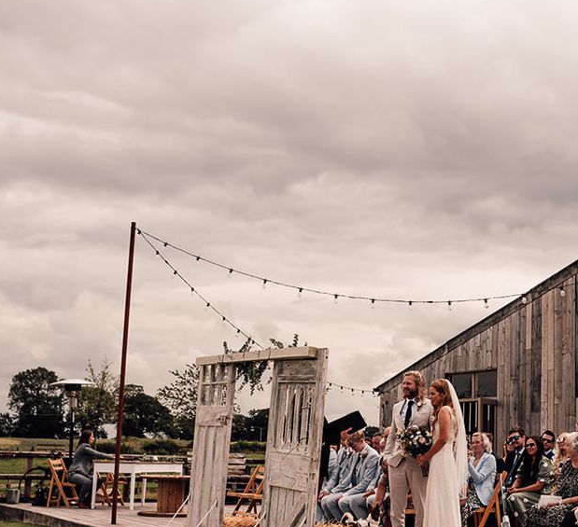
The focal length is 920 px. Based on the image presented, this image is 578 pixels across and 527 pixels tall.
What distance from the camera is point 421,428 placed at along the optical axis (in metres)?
9.37

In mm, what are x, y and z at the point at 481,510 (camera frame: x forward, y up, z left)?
(11169, -3022, -2348)

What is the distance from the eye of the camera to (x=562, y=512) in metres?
8.30

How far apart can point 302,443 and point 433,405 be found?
7.51 ft

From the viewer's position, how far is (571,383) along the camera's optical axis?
50.3 feet

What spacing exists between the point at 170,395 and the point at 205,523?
3114 centimetres

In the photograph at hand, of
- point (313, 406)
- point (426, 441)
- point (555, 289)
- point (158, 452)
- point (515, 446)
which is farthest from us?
point (158, 452)

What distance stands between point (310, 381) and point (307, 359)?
0.20m

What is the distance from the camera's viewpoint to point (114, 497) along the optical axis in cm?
1306

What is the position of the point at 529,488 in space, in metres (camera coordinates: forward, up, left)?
(10.73, -2.64, -2.83)

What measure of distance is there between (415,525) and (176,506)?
727cm

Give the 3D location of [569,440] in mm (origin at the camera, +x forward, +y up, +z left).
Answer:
(8723, -1693, -2672)

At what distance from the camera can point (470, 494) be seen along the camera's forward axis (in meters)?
11.2

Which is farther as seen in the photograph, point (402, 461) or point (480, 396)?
point (480, 396)

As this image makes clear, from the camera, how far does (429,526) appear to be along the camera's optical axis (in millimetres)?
9103

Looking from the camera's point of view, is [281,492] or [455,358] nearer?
[281,492]

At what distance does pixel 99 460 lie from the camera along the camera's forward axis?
17154 millimetres

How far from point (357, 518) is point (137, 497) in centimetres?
1051

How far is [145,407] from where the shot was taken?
50164 millimetres

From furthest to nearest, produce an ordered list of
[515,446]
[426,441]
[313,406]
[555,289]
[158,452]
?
[158,452]
[555,289]
[515,446]
[426,441]
[313,406]

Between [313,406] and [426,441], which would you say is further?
[426,441]

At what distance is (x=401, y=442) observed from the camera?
939 cm

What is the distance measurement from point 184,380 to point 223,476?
31032 millimetres
